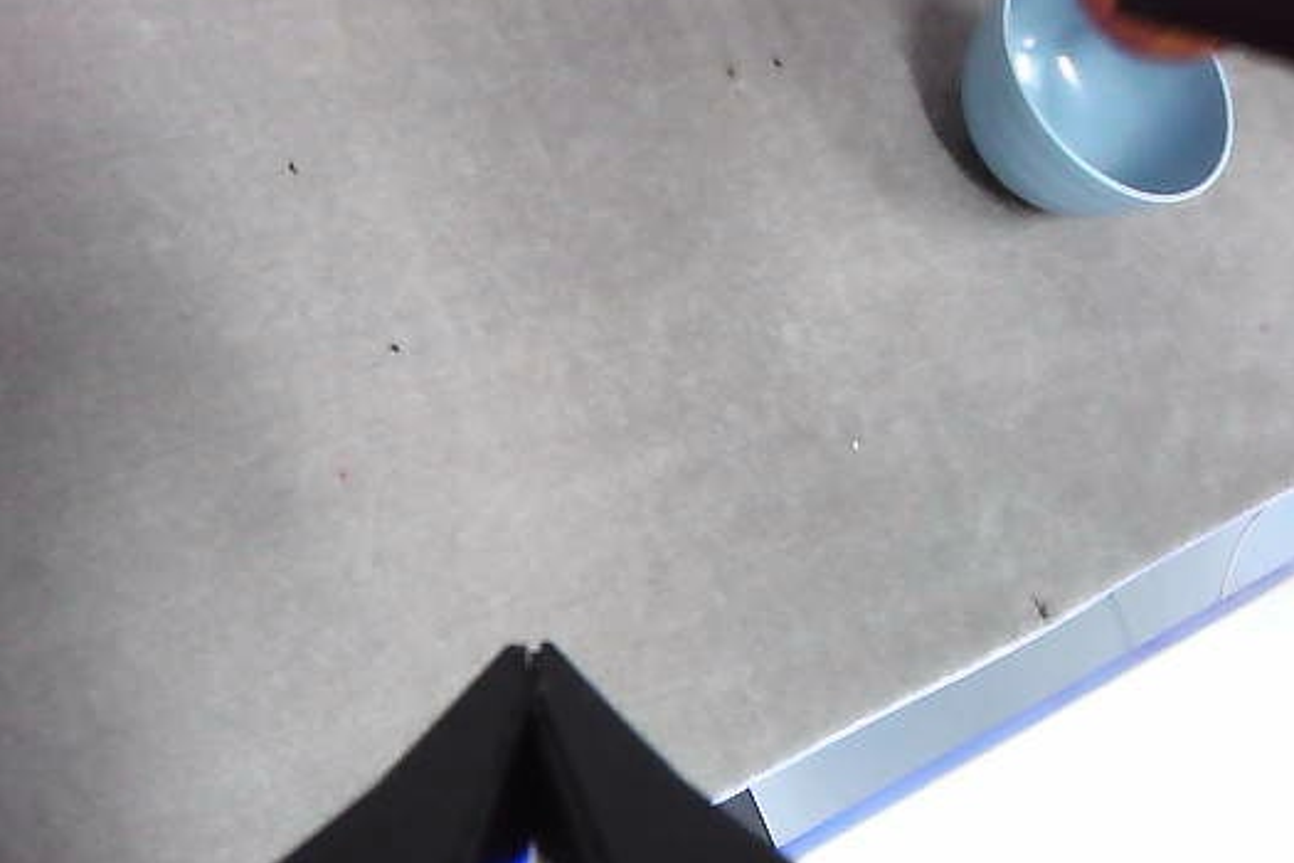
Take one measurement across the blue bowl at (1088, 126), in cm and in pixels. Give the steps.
True span ≈ 11.3 cm
Opposite edges: (982, 21), (1199, 192)
Span in the image = √((1199 − 982)² + (192 − 21)²) = 276 px
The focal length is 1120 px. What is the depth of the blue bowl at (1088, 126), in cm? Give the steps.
Depth = focal length × true span ÷ span in the image = 1120 × 11.3 ÷ 276 = 45.9 cm
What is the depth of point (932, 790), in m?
0.411
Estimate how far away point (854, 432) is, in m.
0.434
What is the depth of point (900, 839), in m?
0.401
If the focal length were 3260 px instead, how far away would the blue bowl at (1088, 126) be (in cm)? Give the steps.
Depth = focal length × true span ÷ span in the image = 3260 × 11.3 ÷ 276 = 133.5 cm
